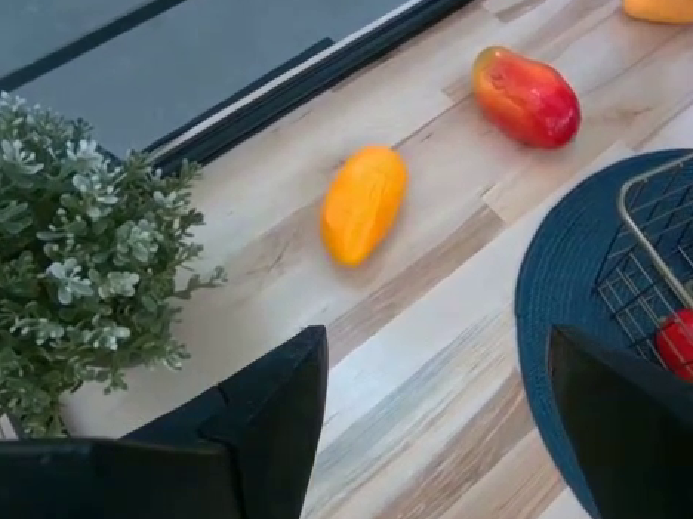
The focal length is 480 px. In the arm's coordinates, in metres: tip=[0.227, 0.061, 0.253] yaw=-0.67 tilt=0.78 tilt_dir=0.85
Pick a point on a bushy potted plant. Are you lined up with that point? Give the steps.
Bushy potted plant: at (54, 246)
Spot straight below the gripper: (393, 440)
Gap right in the picture: about -0.165 m
Gap up in the picture: about 0.072 m
Picture right, in the arm's axes = (cos(yaw), sin(yaw)) = (cos(-0.67), sin(-0.67)) = (0.784, -0.621)
Picture up, in the arm's axes = (-sin(yaw), cos(yaw)) = (0.621, 0.784)
Move = gap right * picture right + gap up * picture up = -0.165 * (0.784, -0.621) + 0.072 * (0.621, 0.784) = (-0.085, 0.159) m
Target = tip + move = (0.227, 0.061) + (-0.085, 0.159) = (0.142, 0.220) m
Distance to move = sqrt((-0.085)^2 + 0.159^2) = 0.180 m
Lined up (within 0.02 m)? 0.180 >= 0.02, so no
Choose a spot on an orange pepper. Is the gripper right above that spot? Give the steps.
Orange pepper: at (366, 190)
Spot straight below the gripper: (393, 440)
Gap right in the picture: about -0.023 m
Gap up in the picture: about 0.185 m
Picture right, in the arm's axes = (cos(yaw), sin(yaw)) = (cos(-0.67), sin(-0.67)) = (0.784, -0.621)
Picture up, in the arm's axes = (-sin(yaw), cos(yaw)) = (0.621, 0.784)
Move = gap right * picture right + gap up * picture up = -0.023 * (0.784, -0.621) + 0.185 * (0.621, 0.784) = (0.097, 0.159) m
Target = tip + move = (0.227, 0.061) + (0.097, 0.159) = (0.324, 0.220) m
Distance to move = sqrt(0.097^2 + 0.159^2) = 0.186 m
Lined up (within 0.02 m)? 0.186 >= 0.02, so no
